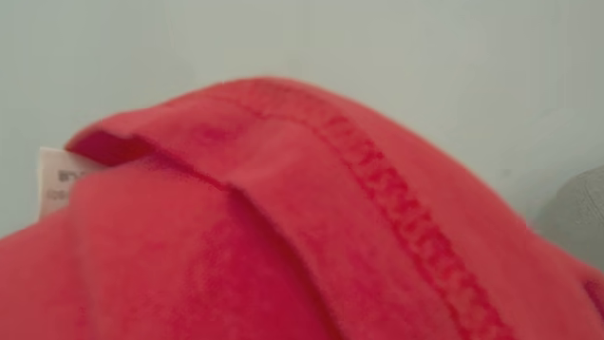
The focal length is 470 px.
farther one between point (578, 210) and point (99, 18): point (99, 18)
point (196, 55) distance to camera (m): 0.59
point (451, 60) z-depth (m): 0.56
